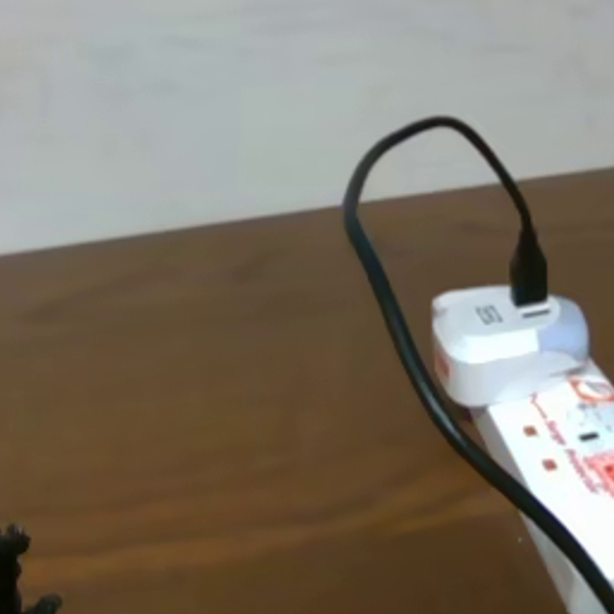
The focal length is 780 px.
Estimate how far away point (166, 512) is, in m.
0.34
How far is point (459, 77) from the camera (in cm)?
59.1
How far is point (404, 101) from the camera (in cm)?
59.3
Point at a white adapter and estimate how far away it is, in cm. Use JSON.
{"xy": [507, 347], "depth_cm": 33.8}
